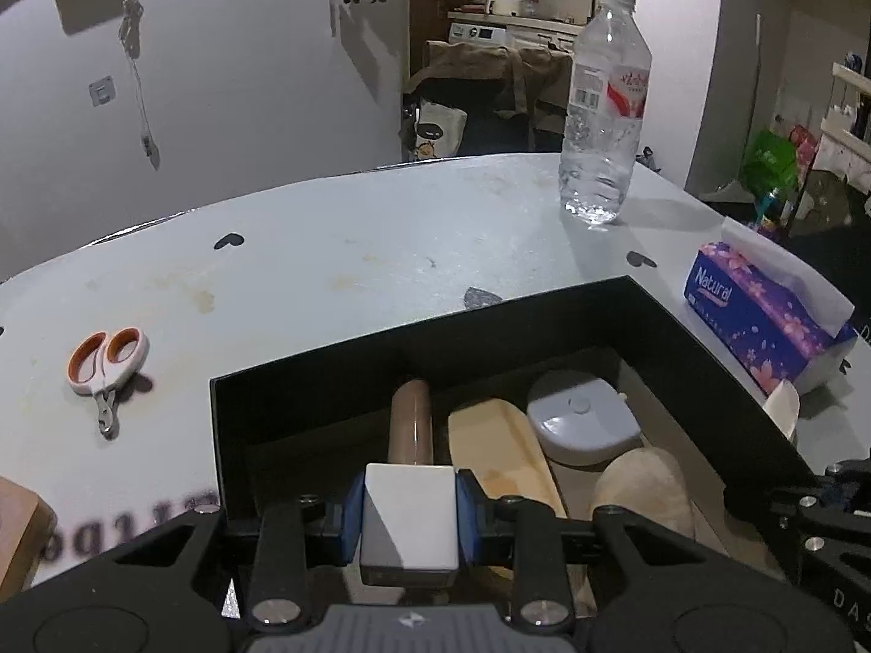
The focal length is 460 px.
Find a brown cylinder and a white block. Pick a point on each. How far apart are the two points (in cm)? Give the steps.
Brown cylinder: pixel (410, 420), depth ~ 17.0 cm
White block: pixel (409, 523), depth ~ 12.3 cm
Difference in the image plane ~ 2.5 cm
Depth difference = 17.0 - 12.3 = 4.7 cm
Distance = sqrt(difference in the image plane**2 + depth difference**2) = sqrt(2.5**2 + 4.7**2) = 5.3 cm
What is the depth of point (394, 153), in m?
1.023
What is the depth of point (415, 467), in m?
0.134
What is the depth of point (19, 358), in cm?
26.7
